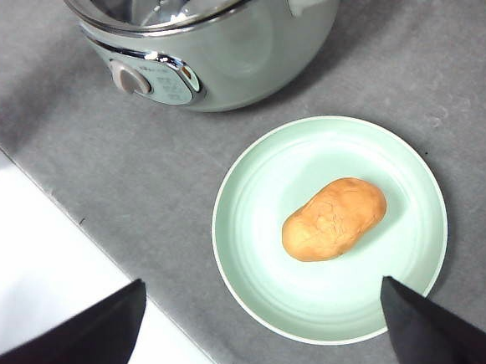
Where along the depth axis is the green plate, counting from the camera (mm)? Just the number.
Answer:
329
Determine whether the potato is narrower than 63 millimetres. (yes/no)
Answer:
yes
Sanity check: how long is the potato really (mm)? Just the number.
Answer:
87
Estimate how far from the lens the potato is. [mm] Just the number.
Answer:
296
